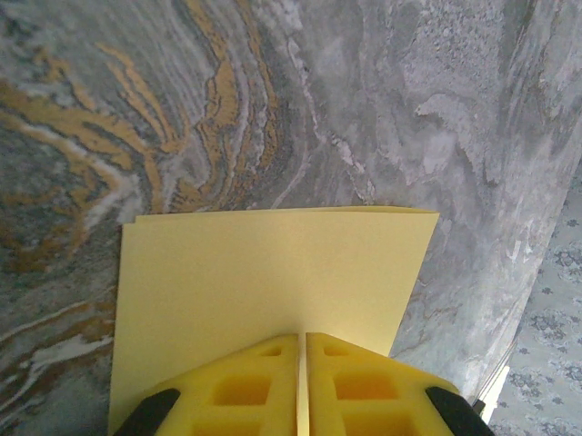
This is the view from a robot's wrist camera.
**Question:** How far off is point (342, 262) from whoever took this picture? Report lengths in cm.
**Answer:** Depth: 9.6 centimeters.

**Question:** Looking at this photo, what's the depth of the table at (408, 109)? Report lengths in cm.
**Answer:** Approximately 10.1 centimeters.

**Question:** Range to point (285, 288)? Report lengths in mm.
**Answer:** About 83 millimeters.

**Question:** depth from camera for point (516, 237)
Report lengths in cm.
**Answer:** Roughly 28.9 centimeters from the viewpoint.

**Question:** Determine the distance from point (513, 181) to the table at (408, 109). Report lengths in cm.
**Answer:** It's about 16.0 centimeters.

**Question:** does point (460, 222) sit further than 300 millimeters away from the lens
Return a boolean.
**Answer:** False

